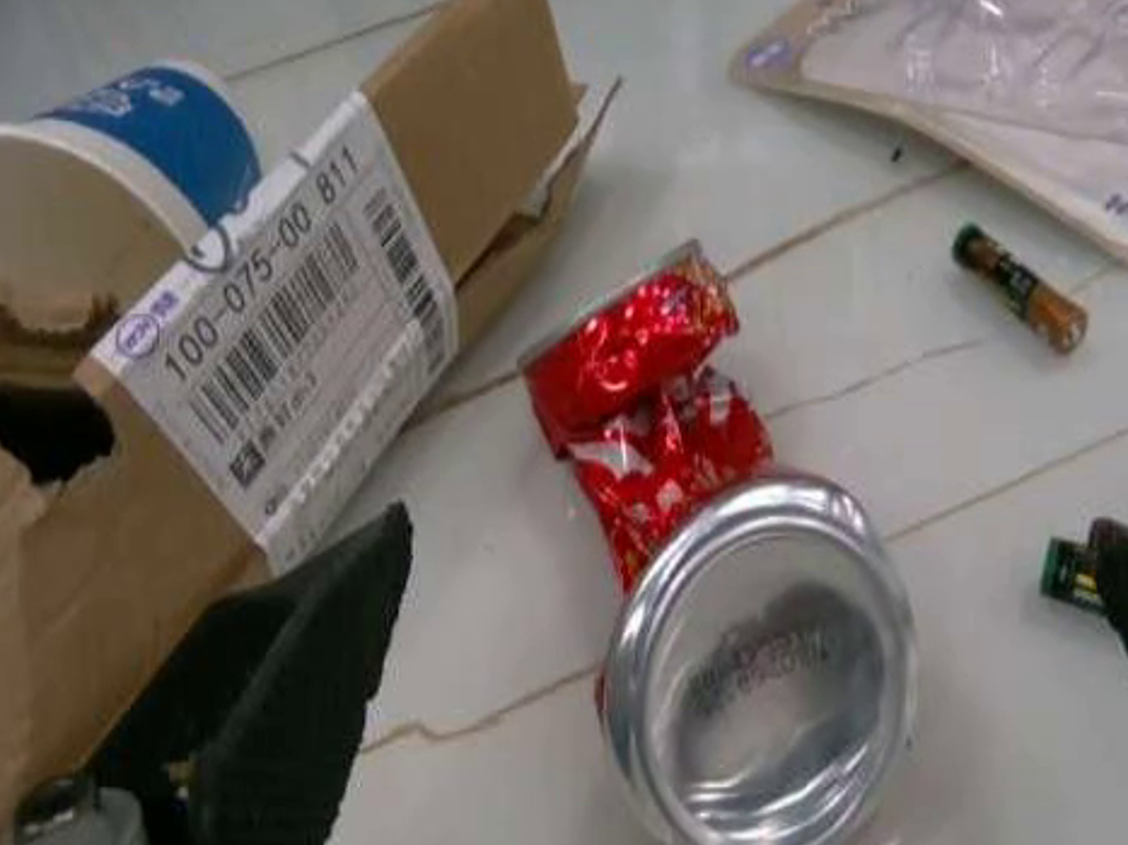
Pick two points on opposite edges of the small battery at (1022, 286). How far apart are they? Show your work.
Actual span ~ 4.2 cm
Edges: (960, 230), (1081, 340)
Span in the image = sqrt((1081 - 960)**2 + (340 - 230)**2) = 164 px
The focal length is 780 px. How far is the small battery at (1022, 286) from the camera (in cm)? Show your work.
Depth = focal length * actual span / span in the image = 780 * 4.2 / 164 = 20.0 cm
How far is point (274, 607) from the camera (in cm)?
9.0
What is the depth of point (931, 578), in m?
0.177
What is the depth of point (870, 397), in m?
0.211
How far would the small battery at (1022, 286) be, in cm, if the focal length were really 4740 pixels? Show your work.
Depth = focal length * actual span / span in the image = 4740 * 4.2 / 164 = 121.4 cm
